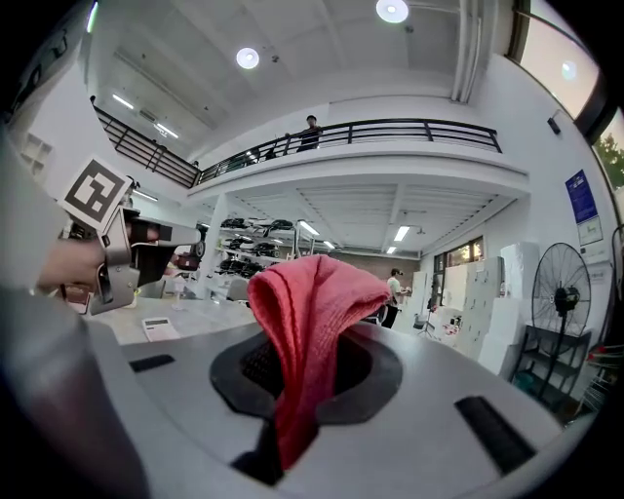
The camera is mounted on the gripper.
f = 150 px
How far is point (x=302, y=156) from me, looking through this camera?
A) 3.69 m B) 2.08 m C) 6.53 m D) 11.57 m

B) 2.08 m

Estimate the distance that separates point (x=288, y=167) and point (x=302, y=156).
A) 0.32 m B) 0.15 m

A) 0.32 m

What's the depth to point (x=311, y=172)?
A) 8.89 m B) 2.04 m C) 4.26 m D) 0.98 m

B) 2.04 m

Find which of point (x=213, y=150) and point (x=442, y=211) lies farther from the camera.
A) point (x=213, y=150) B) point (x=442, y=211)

A) point (x=213, y=150)

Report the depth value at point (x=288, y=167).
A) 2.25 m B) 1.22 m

A) 2.25 m

